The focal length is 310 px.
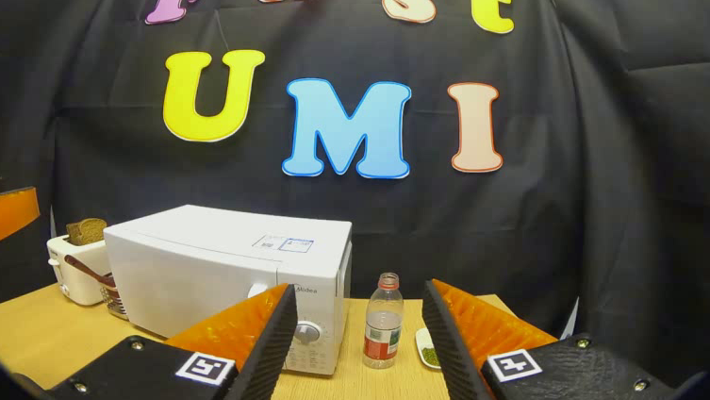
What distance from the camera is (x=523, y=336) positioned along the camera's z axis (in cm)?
8.8

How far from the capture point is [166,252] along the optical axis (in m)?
0.39

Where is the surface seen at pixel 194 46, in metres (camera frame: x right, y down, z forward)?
(-0.541, -0.556, 0.781)

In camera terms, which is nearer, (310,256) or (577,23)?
(310,256)

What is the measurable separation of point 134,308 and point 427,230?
2.499 ft

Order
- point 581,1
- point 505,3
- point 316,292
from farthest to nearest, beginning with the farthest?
point 505,3
point 581,1
point 316,292

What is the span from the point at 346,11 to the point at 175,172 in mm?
794

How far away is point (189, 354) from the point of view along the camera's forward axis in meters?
0.07

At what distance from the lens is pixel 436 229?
0.85 meters

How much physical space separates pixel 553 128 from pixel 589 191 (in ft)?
0.86

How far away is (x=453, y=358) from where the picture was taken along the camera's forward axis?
0.09 m

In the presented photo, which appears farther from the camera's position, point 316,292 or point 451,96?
point 451,96

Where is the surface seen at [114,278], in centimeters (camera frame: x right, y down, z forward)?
(-43.3, 18.2, 40.8)

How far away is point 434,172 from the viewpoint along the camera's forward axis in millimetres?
838

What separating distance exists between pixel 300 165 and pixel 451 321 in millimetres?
767

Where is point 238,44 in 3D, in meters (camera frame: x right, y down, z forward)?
(-0.379, -0.548, 0.794)

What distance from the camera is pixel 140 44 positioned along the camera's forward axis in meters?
0.75

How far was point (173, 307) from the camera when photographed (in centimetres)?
40.8

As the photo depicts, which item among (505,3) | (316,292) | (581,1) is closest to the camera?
(316,292)

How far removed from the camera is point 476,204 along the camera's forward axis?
0.84 m

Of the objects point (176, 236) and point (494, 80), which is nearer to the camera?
point (176, 236)

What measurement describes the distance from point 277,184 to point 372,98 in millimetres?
388

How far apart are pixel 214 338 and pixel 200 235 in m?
0.44
